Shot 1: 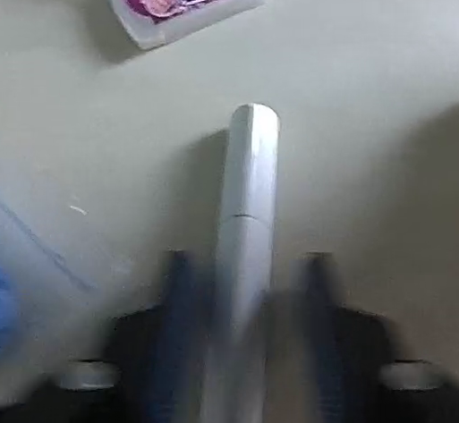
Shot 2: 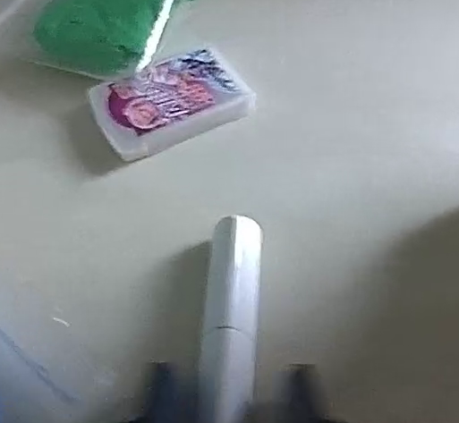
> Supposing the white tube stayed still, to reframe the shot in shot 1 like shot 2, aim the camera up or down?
up
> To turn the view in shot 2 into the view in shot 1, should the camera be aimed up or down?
down
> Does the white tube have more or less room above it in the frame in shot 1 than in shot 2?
less
